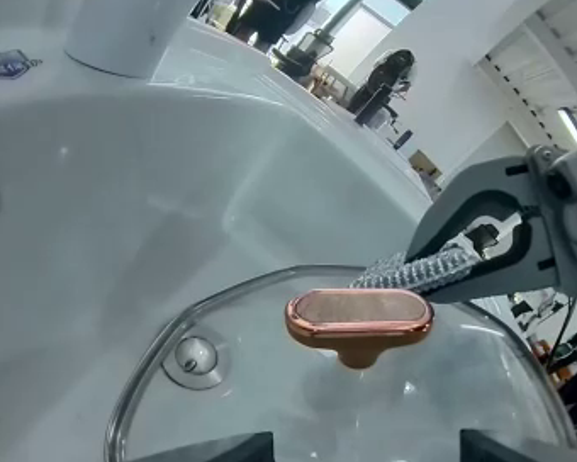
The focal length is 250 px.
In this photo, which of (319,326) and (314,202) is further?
(314,202)

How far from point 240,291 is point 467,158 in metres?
4.472

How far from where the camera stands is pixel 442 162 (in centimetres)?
366.3

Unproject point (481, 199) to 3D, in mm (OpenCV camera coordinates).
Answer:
(135, -31, 156)

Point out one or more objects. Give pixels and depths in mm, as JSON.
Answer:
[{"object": "small steam vent", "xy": [190, 360], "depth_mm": 210}]

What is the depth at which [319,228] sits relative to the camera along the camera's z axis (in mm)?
323

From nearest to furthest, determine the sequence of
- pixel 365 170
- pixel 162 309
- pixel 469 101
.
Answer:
1. pixel 162 309
2. pixel 365 170
3. pixel 469 101

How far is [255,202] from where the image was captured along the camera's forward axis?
33.2 cm

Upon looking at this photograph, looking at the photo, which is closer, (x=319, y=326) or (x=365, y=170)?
(x=319, y=326)

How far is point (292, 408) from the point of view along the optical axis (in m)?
0.202

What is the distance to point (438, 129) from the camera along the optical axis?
3.547m

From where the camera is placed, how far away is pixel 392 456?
0.175m

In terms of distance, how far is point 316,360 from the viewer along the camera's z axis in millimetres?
252

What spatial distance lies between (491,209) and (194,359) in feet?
0.912

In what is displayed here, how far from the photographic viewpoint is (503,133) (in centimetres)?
319.9

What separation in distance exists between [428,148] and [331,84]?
1.734 metres

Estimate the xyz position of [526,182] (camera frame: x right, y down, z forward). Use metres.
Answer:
(0.155, -0.045, 0.130)

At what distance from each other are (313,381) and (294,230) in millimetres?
183
